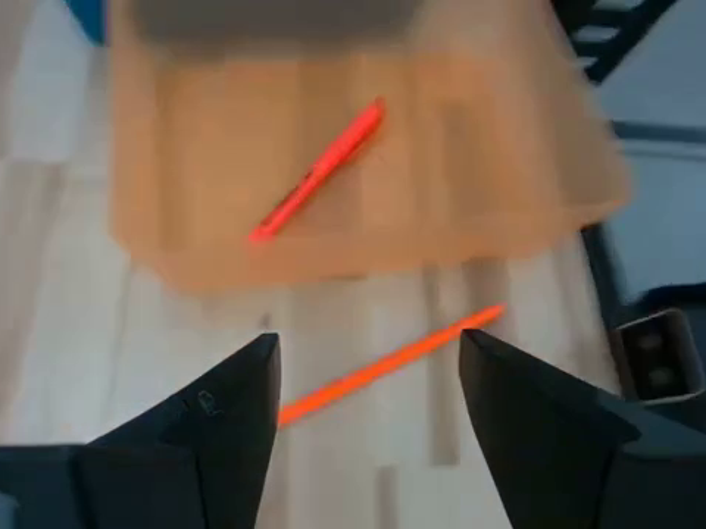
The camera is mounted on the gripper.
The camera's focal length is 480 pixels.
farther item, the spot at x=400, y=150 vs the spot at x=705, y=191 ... the spot at x=705, y=191
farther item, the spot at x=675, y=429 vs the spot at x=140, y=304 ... the spot at x=140, y=304
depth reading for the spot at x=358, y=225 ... 29 centimetres
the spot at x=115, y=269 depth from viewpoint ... 25 centimetres
